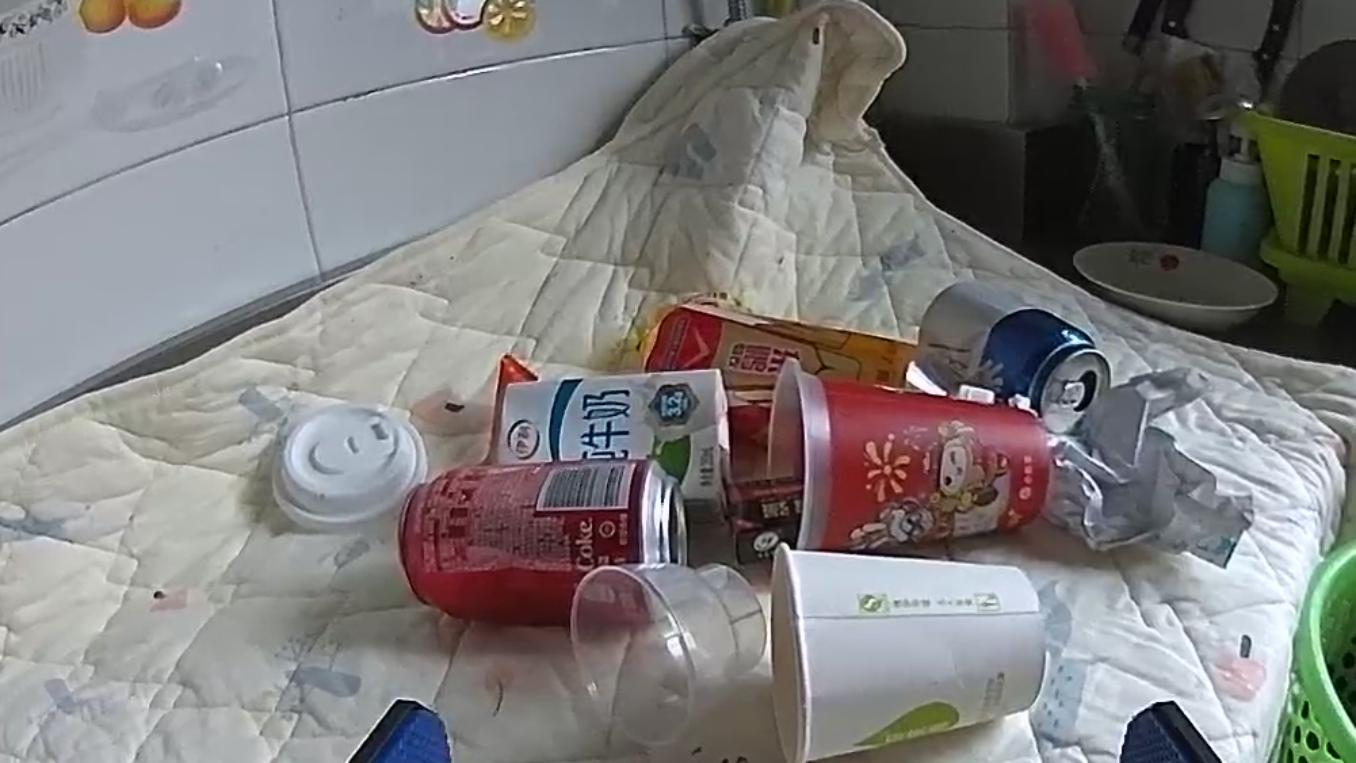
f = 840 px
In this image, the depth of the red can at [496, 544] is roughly 310mm.
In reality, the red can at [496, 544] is 65mm wide.
